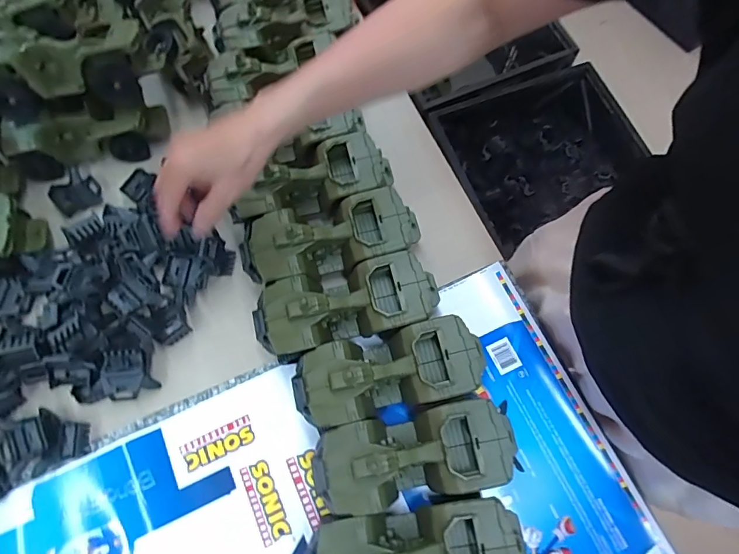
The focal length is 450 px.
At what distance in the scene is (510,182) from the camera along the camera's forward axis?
3.637 ft

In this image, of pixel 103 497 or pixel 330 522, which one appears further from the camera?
pixel 103 497

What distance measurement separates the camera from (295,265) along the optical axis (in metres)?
0.472

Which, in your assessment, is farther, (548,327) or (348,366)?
(548,327)

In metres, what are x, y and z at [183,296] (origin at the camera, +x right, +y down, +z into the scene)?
(-0.215, 0.023, 0.520)

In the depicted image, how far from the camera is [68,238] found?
510 mm

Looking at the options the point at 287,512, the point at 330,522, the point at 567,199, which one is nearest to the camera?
the point at 330,522

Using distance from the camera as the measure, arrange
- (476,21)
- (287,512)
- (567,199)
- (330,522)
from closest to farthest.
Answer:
(476,21) → (330,522) → (287,512) → (567,199)

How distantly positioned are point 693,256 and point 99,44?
1.871ft

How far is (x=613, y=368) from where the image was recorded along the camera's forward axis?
37.4 cm

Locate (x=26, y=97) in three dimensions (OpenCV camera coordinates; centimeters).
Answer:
(-37.7, -19.7, 49.4)

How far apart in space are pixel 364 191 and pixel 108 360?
0.329m

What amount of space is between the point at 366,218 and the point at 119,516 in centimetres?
40.4

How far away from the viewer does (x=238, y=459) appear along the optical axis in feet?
1.566

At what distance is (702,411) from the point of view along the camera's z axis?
0.979 feet

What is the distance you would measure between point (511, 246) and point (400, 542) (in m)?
0.766

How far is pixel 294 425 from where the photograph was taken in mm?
488

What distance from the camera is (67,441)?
18.50 inches

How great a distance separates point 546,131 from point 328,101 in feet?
3.100

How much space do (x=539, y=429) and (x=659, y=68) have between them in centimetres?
105.4

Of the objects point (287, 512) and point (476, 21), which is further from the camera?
point (287, 512)

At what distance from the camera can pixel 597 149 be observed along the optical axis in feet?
3.717

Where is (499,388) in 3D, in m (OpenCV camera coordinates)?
(0.144, 0.123, 0.498)
